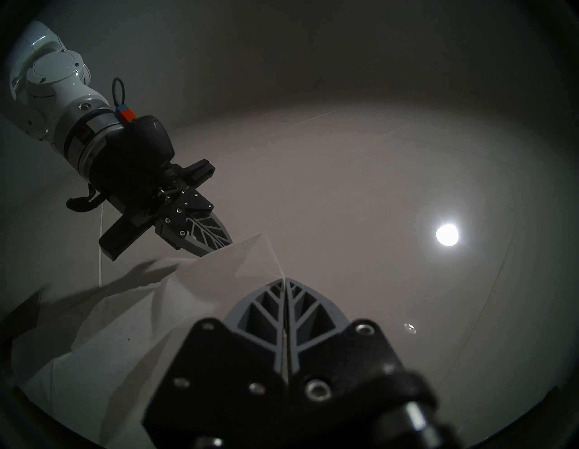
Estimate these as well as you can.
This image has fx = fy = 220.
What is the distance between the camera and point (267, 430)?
39 millimeters
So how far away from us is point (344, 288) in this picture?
195 millimeters
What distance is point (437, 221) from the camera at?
241 millimeters
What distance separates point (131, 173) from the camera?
182 millimeters
